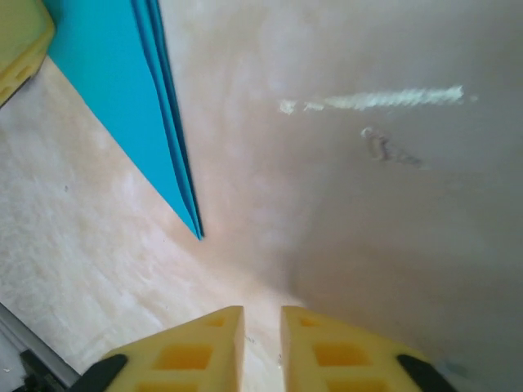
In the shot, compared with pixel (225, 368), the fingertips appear higher.
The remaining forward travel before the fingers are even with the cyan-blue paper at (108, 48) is 6.2 centimetres.
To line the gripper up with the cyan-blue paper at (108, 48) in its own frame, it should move 5.7 centimetres to the left and 7.1 centimetres up.
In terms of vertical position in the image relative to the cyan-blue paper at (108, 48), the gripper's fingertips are further down.
